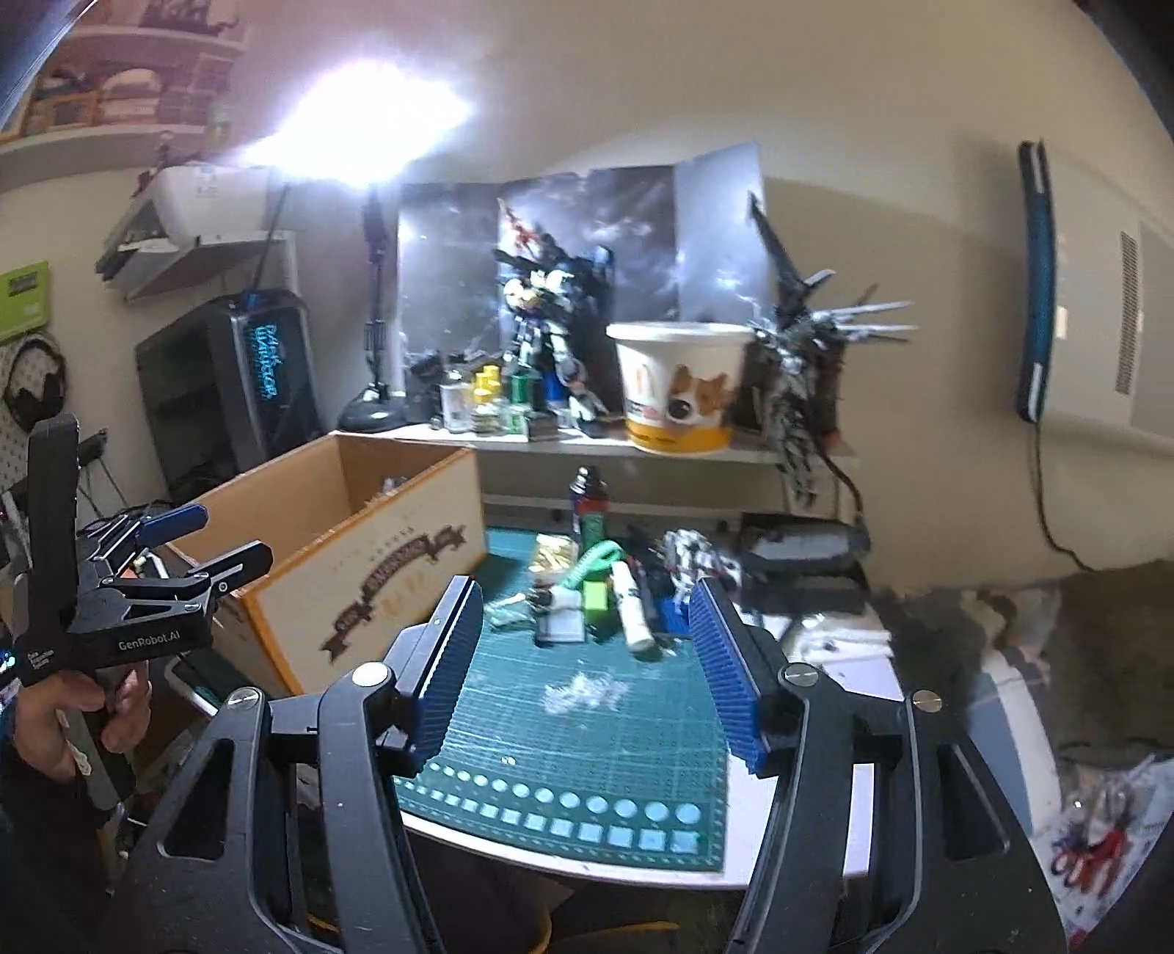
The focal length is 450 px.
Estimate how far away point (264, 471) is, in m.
0.502
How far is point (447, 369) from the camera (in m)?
0.626
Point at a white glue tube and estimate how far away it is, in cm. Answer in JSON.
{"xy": [625, 588], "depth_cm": 46.1}
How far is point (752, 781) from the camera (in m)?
0.271
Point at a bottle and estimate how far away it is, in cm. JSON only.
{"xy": [454, 392], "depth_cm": 60.3}
